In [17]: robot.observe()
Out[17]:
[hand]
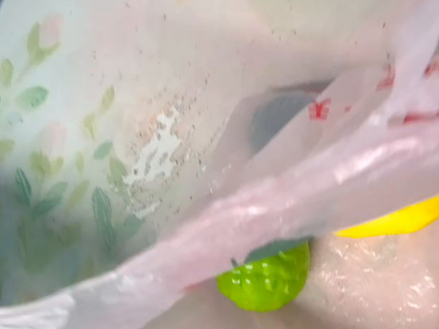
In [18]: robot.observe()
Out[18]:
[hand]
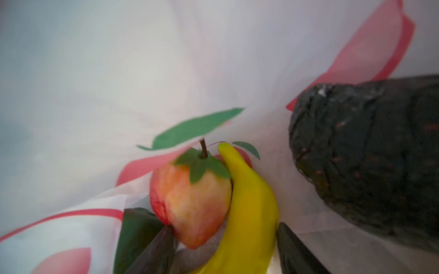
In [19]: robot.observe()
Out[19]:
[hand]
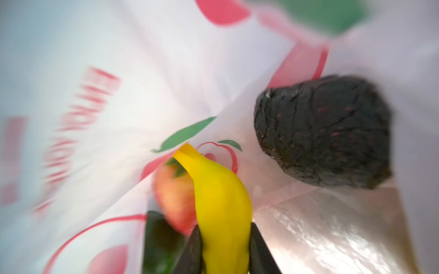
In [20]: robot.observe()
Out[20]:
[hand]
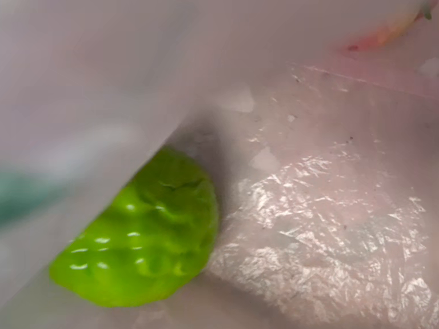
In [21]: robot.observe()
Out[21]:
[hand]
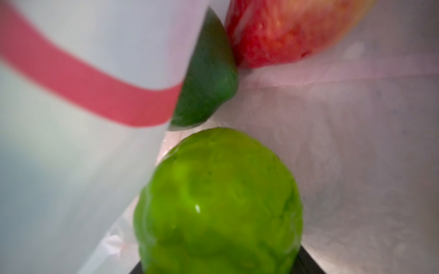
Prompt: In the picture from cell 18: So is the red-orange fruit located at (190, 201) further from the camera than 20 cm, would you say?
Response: No

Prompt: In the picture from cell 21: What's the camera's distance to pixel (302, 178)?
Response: About 10.0 cm.

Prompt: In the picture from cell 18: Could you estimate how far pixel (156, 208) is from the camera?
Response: Its depth is about 9.3 cm.

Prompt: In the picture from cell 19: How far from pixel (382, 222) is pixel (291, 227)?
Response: 5.5 cm

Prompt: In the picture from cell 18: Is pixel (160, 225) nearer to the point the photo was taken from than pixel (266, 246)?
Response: No

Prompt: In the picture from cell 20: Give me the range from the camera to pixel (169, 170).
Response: Approximately 18.7 cm.

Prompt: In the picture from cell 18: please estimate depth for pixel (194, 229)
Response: Pixel (194, 229) sits about 8.9 cm away.

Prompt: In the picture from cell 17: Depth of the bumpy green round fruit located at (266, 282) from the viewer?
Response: The camera is 28.3 cm from the bumpy green round fruit located at (266, 282).

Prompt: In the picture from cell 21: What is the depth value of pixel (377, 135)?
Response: Depth: 8.3 cm.

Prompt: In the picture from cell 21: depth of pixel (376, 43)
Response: Approximately 7.9 cm.

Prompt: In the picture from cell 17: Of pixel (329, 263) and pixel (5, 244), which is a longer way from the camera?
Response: Pixel (5, 244) is the farther one.

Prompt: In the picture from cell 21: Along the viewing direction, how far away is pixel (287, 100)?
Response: Somewhere near 9.7 cm.

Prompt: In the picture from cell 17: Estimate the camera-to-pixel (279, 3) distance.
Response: Depth: 38.5 cm.

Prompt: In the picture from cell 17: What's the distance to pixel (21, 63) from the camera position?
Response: Looks like 58.2 cm.

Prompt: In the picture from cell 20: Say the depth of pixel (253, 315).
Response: Roughly 21.2 cm.

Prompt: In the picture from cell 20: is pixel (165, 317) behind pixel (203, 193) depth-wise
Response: Yes

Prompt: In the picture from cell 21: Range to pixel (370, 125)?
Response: Looks like 8.3 cm.

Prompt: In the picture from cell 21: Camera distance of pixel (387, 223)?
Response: 8.6 cm from the camera.

